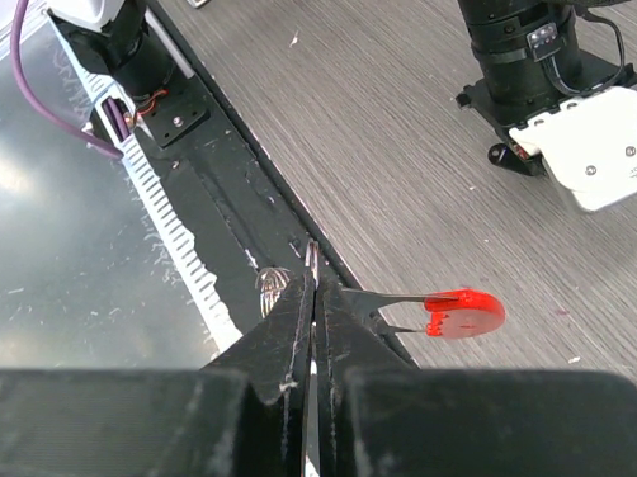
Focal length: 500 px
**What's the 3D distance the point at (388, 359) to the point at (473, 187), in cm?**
Approximately 36.8 cm.

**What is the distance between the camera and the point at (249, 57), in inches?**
Approximately 22.3 in.

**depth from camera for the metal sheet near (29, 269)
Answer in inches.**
Approximately 22.3 in.

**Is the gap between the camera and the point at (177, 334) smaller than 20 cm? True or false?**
False.

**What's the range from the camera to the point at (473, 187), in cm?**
Approximately 42.8 cm.

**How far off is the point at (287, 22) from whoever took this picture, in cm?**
Approximately 56.5 cm.

